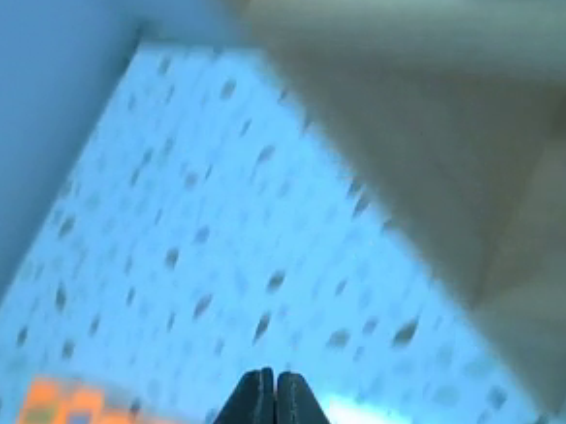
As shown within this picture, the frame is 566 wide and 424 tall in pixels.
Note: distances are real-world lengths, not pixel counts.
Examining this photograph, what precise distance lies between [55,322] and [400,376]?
39.9cm

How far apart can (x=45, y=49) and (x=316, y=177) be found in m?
0.401

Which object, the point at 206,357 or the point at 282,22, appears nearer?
the point at 282,22

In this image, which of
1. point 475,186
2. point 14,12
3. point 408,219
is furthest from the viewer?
point 14,12

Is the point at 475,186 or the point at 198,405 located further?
the point at 198,405

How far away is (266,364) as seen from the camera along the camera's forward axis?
25.83 inches

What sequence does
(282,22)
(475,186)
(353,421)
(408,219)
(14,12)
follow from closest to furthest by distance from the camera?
(282,22)
(408,219)
(475,186)
(353,421)
(14,12)

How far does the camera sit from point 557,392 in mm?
506

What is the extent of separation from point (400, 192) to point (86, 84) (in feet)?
2.518

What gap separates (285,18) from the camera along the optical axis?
19.9 centimetres

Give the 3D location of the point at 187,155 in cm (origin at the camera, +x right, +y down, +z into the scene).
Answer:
(-10.3, -5.9, 83.2)

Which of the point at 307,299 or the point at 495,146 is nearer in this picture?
the point at 495,146

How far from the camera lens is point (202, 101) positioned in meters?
0.860

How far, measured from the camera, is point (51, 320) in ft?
2.659

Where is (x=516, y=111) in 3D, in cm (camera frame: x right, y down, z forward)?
(10.2, -4.3, 33.9)

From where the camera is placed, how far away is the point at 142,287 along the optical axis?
77.0 centimetres

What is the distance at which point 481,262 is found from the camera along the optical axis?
0.356 m

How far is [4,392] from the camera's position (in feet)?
2.606

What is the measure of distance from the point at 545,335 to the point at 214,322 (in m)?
0.405

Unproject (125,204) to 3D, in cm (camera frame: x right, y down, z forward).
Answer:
(-17.3, -0.7, 84.3)

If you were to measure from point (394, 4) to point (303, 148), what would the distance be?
1.914 ft

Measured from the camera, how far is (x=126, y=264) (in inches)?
31.37

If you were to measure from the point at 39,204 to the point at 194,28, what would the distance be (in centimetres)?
28.0
